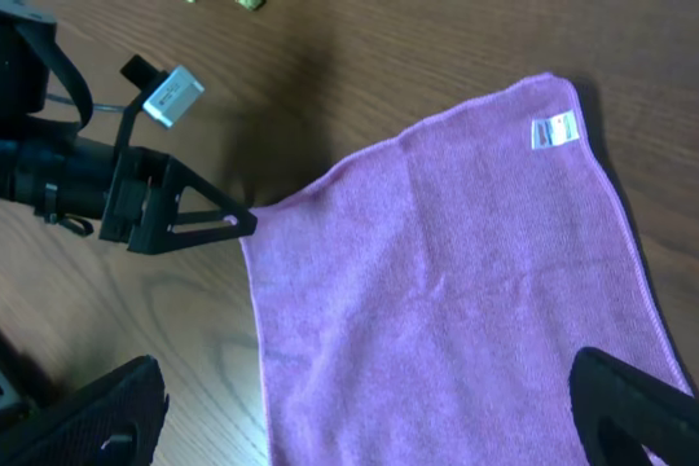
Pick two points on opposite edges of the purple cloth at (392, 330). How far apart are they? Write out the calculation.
True span ~ 30.8 cm
Edge pixels: (263, 378), (634, 242)
Span in pixels = sqrt((634 - 263)**2 + (378 - 242)**2) = 395 px
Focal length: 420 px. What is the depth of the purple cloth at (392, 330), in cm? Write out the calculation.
Distance = focal length * true span / span in pixels = 420 * 30.8 / 395 = 32.7 cm
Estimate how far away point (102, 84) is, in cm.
53.8
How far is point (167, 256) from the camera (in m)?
0.438
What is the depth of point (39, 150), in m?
0.272
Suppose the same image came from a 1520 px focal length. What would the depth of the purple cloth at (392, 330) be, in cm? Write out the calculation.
Distance = focal length * true span / span in pixels = 1520 * 30.8 / 395 = 118.5 cm
